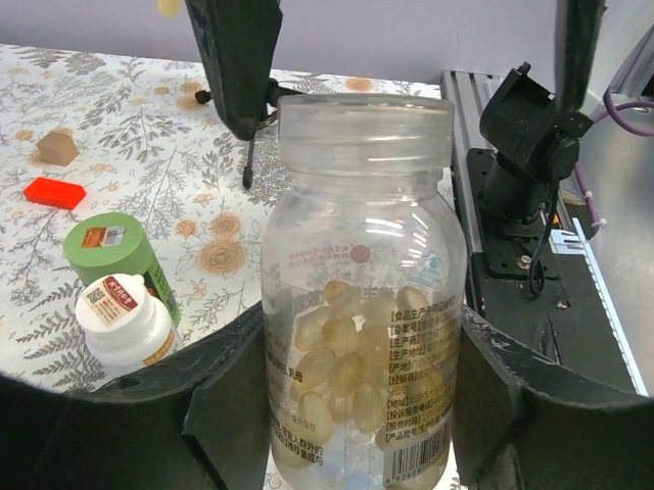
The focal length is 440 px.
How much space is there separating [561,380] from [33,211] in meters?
0.527

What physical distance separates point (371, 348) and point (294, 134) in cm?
4.8

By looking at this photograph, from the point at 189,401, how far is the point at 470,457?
69 mm

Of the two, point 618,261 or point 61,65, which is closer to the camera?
point 618,261

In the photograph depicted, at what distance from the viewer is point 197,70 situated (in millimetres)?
670

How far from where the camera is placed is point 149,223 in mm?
465

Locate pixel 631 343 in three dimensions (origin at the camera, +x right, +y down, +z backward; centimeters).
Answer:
(27.4, 8.9, -36.8)

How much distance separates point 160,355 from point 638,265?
45.7 centimetres

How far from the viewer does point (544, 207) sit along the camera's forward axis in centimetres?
48.9

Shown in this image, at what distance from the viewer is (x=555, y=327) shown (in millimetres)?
377

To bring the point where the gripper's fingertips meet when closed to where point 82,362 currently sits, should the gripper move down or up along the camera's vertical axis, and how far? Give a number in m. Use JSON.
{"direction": "down", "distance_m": 0.073}

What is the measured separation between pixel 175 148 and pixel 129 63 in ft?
0.762

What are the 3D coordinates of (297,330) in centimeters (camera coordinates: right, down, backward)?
(-0.6, 1.9, -9.8)

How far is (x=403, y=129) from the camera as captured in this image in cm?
8.7

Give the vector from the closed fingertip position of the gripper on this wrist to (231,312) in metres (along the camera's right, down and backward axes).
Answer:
(-0.094, 0.039, -0.245)

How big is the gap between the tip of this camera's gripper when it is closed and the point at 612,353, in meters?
0.327

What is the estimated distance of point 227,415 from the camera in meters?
0.089

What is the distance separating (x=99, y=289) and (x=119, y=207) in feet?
0.743

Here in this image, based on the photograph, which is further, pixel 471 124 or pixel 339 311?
pixel 471 124

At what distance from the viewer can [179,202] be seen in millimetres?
486

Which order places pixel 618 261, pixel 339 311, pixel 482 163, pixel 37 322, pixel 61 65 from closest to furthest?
1. pixel 339 311
2. pixel 37 322
3. pixel 618 261
4. pixel 482 163
5. pixel 61 65

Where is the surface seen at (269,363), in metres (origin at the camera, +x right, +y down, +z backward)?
(-0.014, 0.029, -0.110)

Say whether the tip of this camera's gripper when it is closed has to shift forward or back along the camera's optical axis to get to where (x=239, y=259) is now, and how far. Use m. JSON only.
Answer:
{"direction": "forward", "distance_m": 0.285}

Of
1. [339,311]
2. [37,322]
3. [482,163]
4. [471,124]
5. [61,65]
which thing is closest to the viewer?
[339,311]

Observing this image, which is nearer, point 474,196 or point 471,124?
point 474,196

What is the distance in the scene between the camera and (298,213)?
0.097 meters

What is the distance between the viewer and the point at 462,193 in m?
0.498
